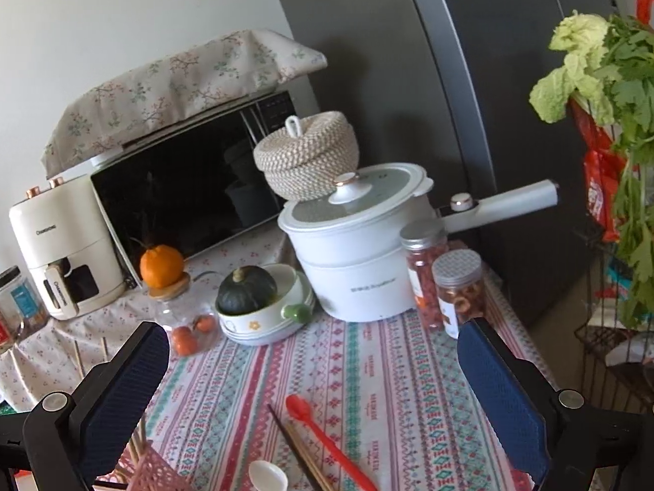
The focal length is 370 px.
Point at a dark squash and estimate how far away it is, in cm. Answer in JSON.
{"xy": [249, 288], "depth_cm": 58.5}
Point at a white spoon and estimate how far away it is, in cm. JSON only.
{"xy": [268, 477], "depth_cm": 33.5}
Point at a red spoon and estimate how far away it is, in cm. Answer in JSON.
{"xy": [299, 408], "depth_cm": 42.3}
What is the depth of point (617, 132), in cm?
26.9
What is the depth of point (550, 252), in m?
0.738
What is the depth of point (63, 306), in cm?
63.3
